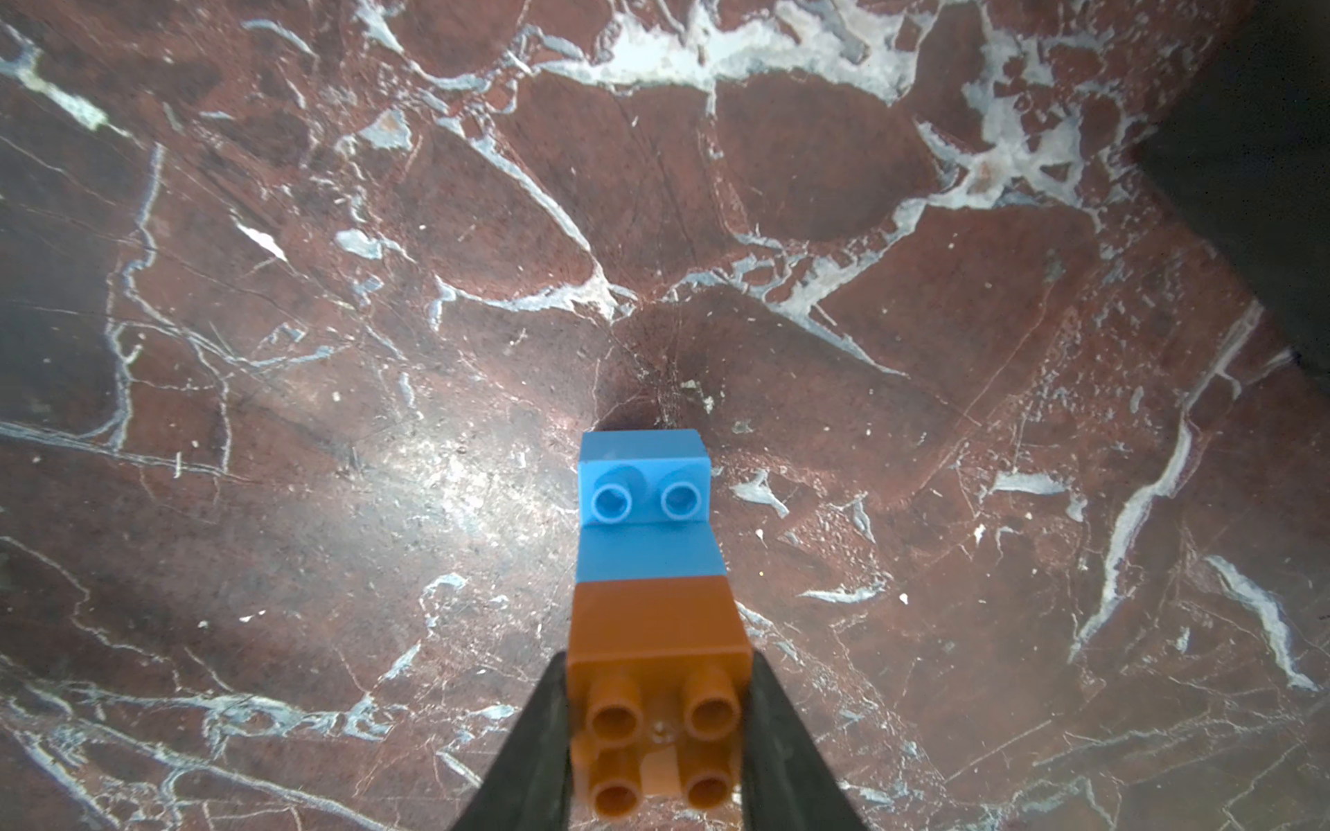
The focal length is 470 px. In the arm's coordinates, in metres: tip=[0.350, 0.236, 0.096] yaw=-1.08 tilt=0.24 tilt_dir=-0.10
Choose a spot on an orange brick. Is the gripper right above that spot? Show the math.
Orange brick: at (652, 615)
Where the gripper would land: (657, 674)
Gap right in the picture ≈ -0.002 m
Gap up in the picture ≈ 0.017 m
Picture right, in the arm's axes = (cos(yaw), sin(yaw)) = (cos(-1.08), sin(-1.08)) = (0.471, -0.882)
Picture up, in the arm's axes = (-sin(yaw), cos(yaw)) = (0.882, 0.471)
Move = gap right × picture right + gap up × picture up = -0.002 × (0.471, -0.882) + 0.017 × (0.882, 0.471) = (0.014, 0.010) m
Goal = tip + move = (0.350, 0.236) + (0.014, 0.010) = (0.364, 0.246) m
Length of the move = √(0.014² + 0.010²) = 0.017 m
Lined up (within 0.02 m)? 0.017 < 0.02, so yes
